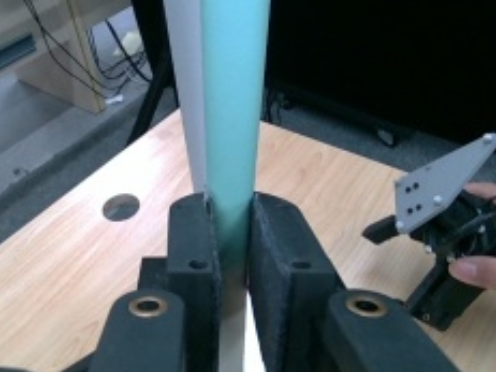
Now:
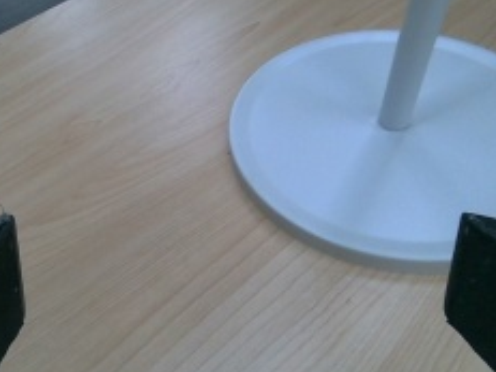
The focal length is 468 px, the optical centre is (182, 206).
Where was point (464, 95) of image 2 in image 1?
hidden
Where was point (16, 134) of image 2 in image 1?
out of view
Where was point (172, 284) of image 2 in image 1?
out of view
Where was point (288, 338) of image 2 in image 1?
out of view
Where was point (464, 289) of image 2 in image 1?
on the gripper
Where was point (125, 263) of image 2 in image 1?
out of view
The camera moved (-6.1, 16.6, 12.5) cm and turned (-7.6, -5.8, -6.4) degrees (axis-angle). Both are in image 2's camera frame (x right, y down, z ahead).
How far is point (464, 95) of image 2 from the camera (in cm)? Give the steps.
Match in image 1: hidden, so can't triangulate
Depth by eye ~ 30.7 cm
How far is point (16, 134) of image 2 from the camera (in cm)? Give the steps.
Match in image 1: out of view, so can't triangulate
Depth by eye ~ 35.6 cm
